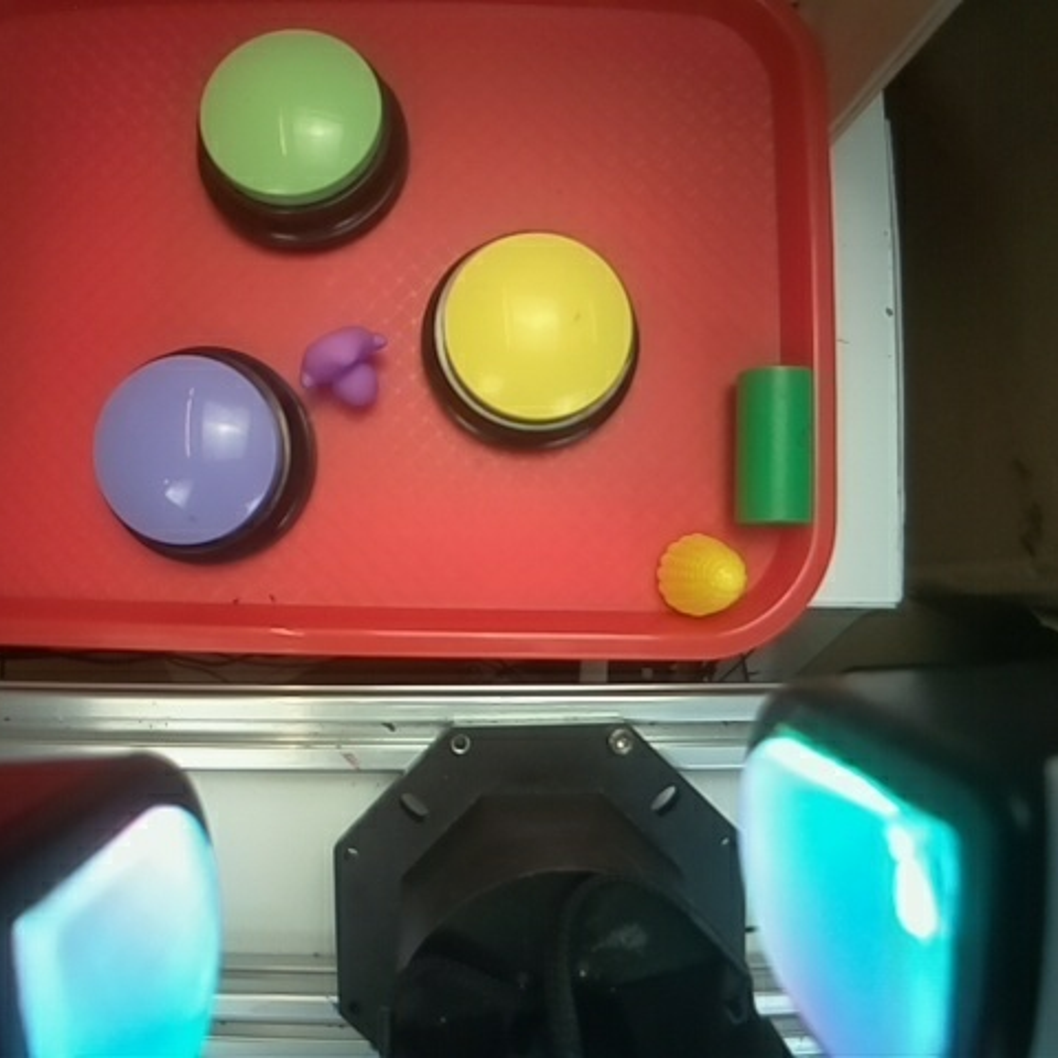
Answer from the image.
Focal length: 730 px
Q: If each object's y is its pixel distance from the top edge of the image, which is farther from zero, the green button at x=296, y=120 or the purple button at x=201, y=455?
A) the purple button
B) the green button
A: A
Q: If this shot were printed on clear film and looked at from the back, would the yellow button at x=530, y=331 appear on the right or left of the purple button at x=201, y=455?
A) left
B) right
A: A
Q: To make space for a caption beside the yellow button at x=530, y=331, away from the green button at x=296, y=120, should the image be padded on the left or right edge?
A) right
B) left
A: A
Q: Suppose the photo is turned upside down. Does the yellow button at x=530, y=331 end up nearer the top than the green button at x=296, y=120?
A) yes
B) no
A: A
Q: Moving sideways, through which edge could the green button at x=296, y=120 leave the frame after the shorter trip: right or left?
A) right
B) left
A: B
